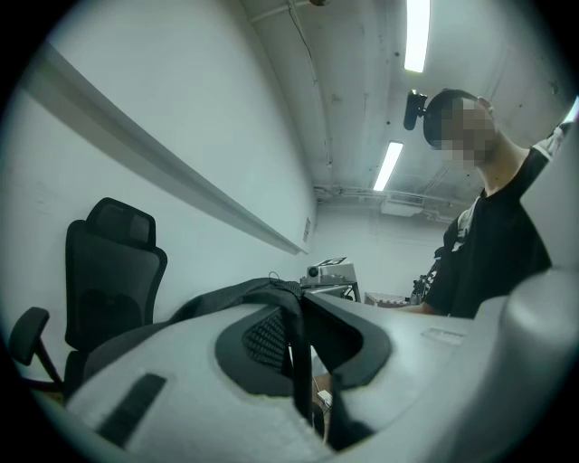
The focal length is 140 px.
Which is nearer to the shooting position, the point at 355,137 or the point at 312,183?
the point at 355,137

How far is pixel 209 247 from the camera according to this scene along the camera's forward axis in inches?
40.85

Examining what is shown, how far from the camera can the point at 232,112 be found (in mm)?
868

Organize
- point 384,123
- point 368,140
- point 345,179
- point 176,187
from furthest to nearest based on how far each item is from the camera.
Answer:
1. point 345,179
2. point 368,140
3. point 384,123
4. point 176,187

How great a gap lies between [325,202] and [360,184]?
4.938ft

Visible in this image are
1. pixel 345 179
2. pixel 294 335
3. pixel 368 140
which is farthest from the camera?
pixel 345 179

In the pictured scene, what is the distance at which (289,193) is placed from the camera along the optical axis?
7.286 feet

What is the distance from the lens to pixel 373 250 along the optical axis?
13.147 feet

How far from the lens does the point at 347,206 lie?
4.630m

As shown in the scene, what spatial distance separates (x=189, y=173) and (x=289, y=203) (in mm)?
1701

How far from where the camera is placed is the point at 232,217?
1298 millimetres

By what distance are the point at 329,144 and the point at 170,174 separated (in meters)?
2.828

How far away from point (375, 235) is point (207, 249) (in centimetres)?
466.2

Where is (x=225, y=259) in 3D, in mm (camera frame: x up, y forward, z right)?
(-281, 1222, -631)

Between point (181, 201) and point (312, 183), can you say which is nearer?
point (181, 201)

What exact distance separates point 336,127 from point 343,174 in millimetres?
1372

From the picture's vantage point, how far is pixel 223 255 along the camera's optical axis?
1189 millimetres

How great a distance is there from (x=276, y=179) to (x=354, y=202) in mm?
3633

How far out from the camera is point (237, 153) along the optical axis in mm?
1027

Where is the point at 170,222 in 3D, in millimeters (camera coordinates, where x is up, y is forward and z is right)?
(51, 715, -784)

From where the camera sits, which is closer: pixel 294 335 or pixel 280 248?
pixel 294 335

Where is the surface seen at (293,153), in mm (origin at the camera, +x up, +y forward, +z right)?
(1393, 2253, 38)

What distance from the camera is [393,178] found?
295.0 centimetres
